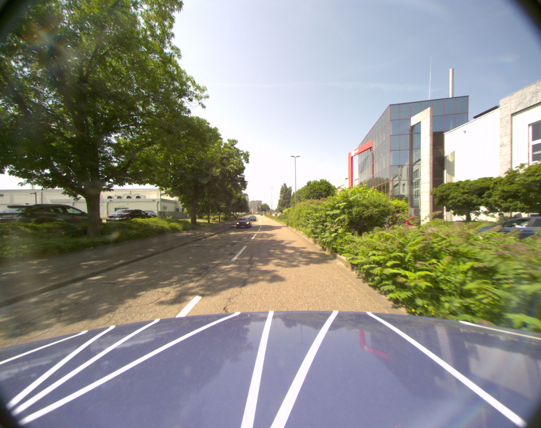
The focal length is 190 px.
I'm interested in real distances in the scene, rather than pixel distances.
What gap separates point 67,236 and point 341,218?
12718mm

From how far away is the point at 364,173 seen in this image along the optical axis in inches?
1643

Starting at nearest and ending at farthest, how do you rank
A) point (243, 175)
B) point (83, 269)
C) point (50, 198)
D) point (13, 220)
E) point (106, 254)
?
point (83, 269), point (106, 254), point (13, 220), point (243, 175), point (50, 198)

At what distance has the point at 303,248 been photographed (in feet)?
29.9

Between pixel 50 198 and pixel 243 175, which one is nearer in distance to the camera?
pixel 243 175

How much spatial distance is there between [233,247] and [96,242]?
21.2 feet

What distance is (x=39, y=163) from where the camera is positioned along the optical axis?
327 inches

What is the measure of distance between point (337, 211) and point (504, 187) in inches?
630

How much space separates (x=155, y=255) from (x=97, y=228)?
15.8 feet

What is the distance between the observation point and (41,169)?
7352 mm

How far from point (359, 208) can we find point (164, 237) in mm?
12778

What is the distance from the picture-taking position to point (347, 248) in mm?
6198

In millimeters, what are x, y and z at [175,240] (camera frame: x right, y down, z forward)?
(-6254, 1569, 12396)

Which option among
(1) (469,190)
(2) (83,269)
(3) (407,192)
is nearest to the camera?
(2) (83,269)

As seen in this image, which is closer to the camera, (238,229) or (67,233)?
(67,233)

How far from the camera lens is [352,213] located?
250 inches

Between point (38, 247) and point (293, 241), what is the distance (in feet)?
34.9

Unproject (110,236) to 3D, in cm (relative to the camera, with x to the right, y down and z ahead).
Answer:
(-950, 118, 1118)

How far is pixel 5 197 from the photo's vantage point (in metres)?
42.8

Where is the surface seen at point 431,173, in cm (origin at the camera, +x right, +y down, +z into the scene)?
(2129, -557, 2521)

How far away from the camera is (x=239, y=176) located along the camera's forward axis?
24.7 metres

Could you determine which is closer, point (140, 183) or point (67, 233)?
point (67, 233)

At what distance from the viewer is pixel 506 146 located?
19.8 m
